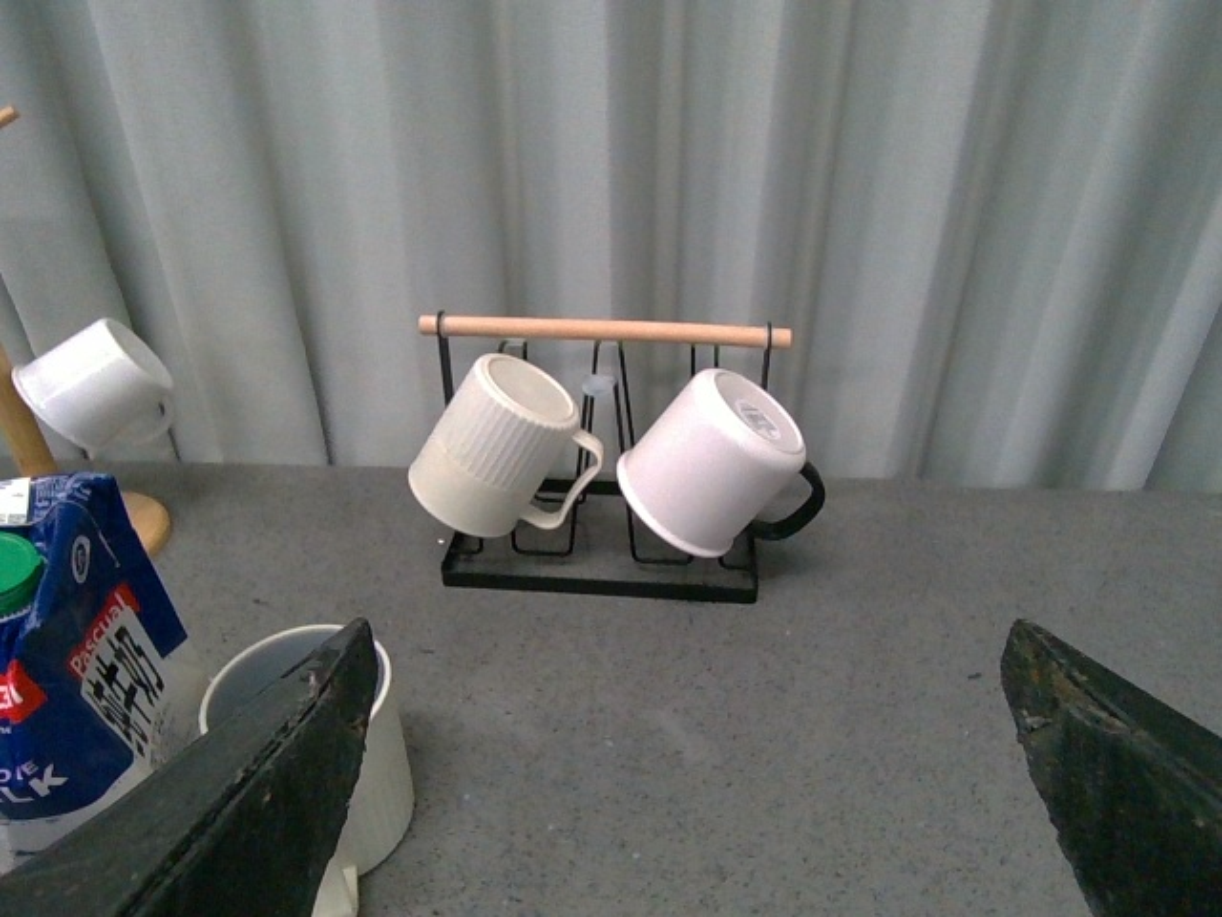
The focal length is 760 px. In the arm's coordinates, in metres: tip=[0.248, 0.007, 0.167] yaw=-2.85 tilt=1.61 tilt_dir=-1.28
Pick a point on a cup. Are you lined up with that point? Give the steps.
Cup: pixel (392, 761)
Spot straight below the gripper: below the image
Error right in the image: about -0.118 m
Error up in the image: about 0.174 m
Image right, in the arm's axes = (cos(yaw), sin(yaw)) = (cos(-2.85), sin(-2.85)) = (-0.958, -0.287)
Image up, in the arm's axes = (-sin(yaw), cos(yaw)) = (0.287, -0.958)
Move = error right * image right + error up * image up = -0.118 * (-0.958, -0.287) + 0.174 * (0.287, -0.958) = (0.163, -0.133) m
Goal = tip + move = (0.248, 0.007) + (0.163, -0.133) = (0.411, -0.126) m
Length of the move = sqrt(0.163^2 + (-0.133)^2) = 0.210 m
Lined up (within 0.02 m)? 0.210 >= 0.02, so no
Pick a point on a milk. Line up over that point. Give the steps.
Milk: pixel (75, 669)
Spot straight below the gripper: below the image
Error right in the image: about -0.195 m
Error up in the image: about 0.117 m
Image right, in the arm's axes = (cos(yaw), sin(yaw)) = (cos(-2.85), sin(-2.85)) = (-0.958, -0.287)
Image up, in the arm's axes = (-sin(yaw), cos(yaw)) = (0.287, -0.958)
Move = error right * image right + error up * image up = -0.195 * (-0.958, -0.287) + 0.117 * (0.287, -0.958) = (0.220, -0.056) m
Goal = tip + move = (0.248, 0.007) + (0.220, -0.056) = (0.468, -0.049) m
Length of the move = sqrt(0.220^2 + (-0.056)^2) = 0.227 m
Lined up before the move (within 0.02 m)? 0.227 >= 0.02, so no
